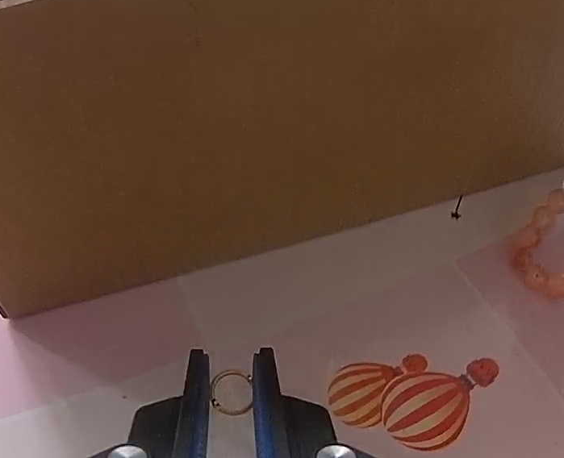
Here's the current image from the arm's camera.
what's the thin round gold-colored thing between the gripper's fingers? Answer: looks like a ring
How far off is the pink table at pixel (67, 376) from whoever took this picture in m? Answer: 0.149 metres
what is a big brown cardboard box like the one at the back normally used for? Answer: it's normally used for storing or shipping things.
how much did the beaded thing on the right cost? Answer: i can't tell its price from a photo.
